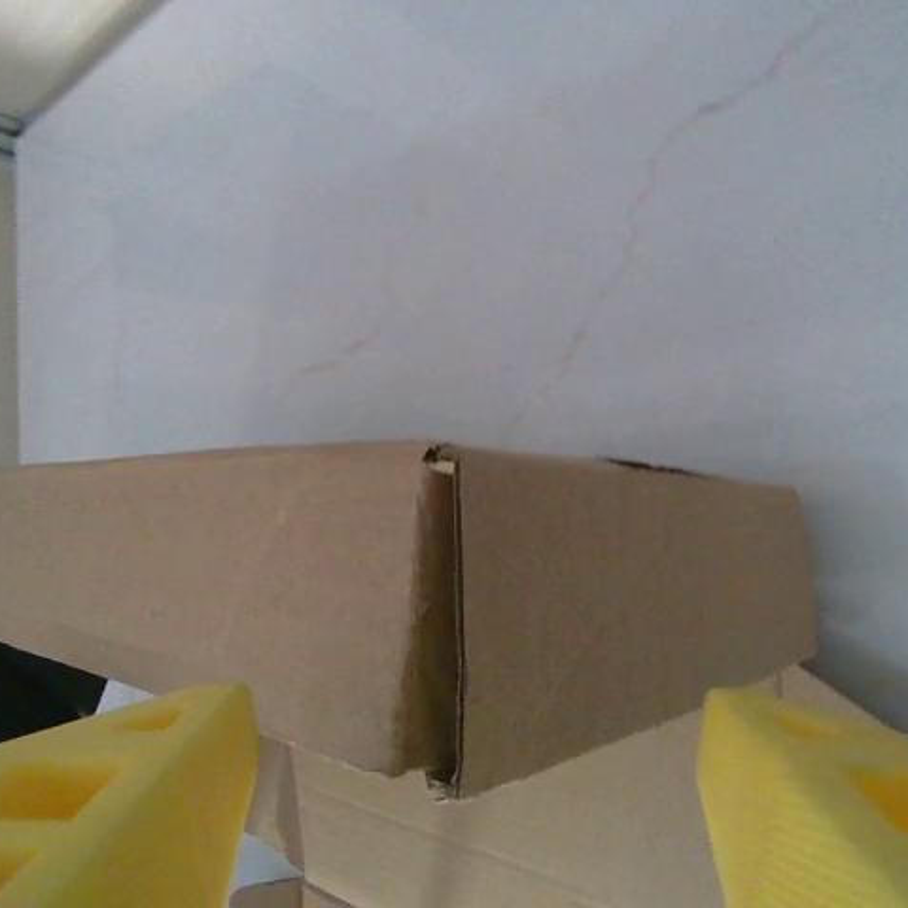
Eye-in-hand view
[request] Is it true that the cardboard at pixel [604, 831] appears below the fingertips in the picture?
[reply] Yes.
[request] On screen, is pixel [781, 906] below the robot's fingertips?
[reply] Yes.
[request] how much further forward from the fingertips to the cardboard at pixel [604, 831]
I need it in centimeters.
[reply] Around 12.8 centimeters.
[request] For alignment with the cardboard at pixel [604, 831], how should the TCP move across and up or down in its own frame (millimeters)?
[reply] Right: 52 millimeters, down: 196 millimeters.
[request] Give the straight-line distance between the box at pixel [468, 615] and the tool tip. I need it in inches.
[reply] Around 0.6 inches.
